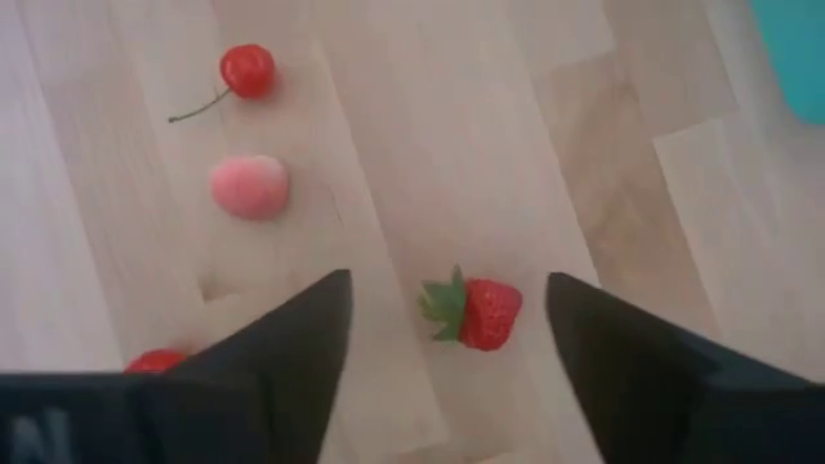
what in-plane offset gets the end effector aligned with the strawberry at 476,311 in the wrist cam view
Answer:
Right by 0.6 inches / down by 1.6 inches.
